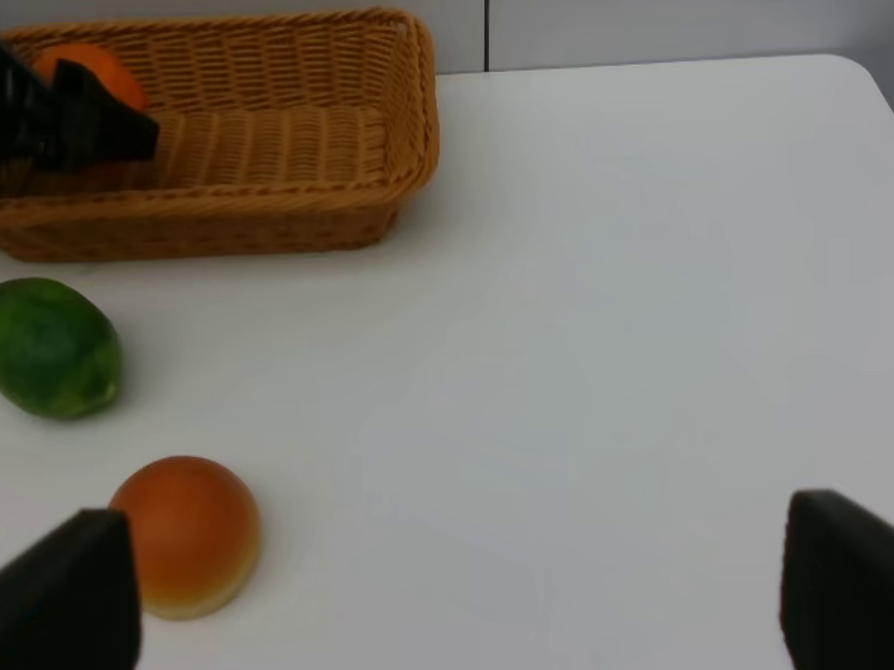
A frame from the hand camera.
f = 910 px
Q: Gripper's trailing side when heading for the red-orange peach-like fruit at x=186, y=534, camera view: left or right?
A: right
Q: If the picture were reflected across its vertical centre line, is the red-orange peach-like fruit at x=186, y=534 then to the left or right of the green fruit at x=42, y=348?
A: left
